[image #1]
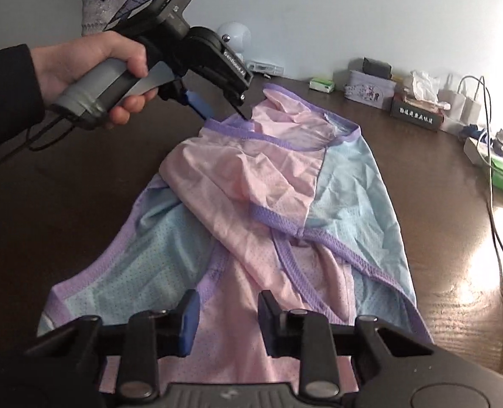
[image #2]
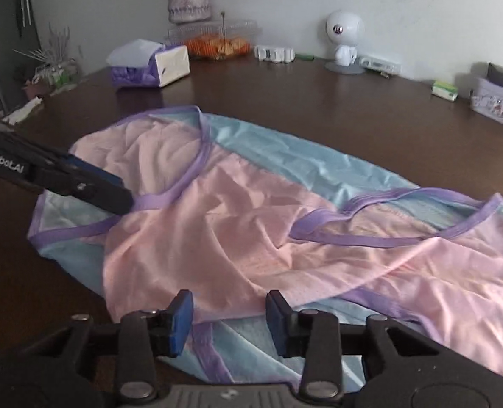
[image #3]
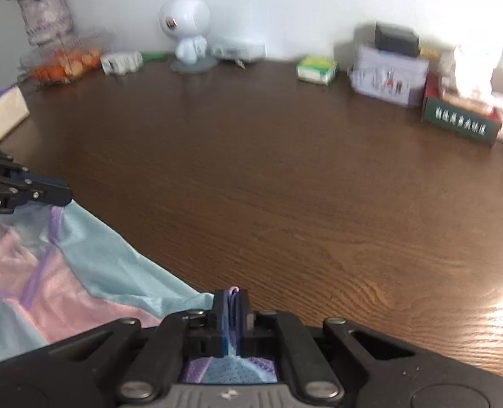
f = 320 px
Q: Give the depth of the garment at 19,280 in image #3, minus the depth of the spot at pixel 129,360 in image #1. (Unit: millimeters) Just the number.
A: 147
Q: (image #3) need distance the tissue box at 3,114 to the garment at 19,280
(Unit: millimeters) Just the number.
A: 384
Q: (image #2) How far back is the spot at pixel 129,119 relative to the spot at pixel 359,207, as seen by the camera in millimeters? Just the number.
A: 184
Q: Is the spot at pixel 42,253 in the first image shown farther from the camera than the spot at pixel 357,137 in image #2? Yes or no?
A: No.
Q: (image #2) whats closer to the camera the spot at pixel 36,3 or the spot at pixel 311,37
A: spot at pixel 311,37
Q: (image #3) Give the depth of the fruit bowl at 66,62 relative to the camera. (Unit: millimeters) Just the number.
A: 564
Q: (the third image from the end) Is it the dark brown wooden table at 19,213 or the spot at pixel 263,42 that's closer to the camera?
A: dark brown wooden table at 19,213
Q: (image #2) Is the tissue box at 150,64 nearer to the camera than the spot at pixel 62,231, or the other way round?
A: spot at pixel 62,231
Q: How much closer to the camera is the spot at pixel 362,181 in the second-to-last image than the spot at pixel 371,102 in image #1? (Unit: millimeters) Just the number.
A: 325
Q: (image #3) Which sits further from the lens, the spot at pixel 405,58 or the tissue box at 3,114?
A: tissue box at 3,114
